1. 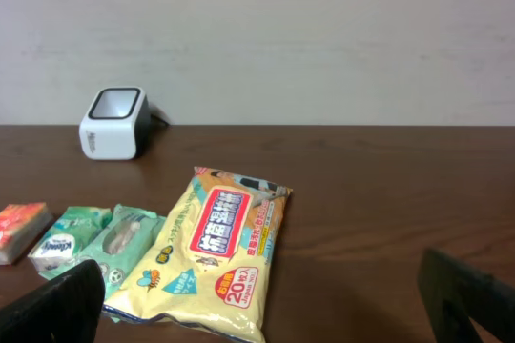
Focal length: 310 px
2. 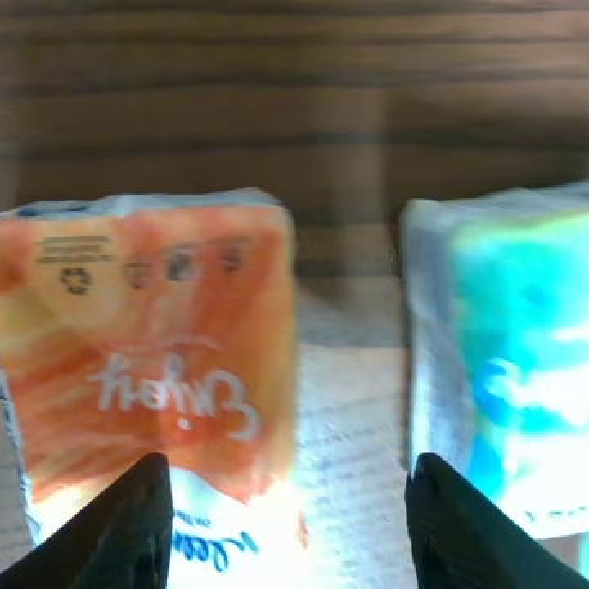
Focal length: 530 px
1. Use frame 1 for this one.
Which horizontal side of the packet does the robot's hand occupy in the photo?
right
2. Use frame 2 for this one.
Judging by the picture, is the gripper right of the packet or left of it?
right
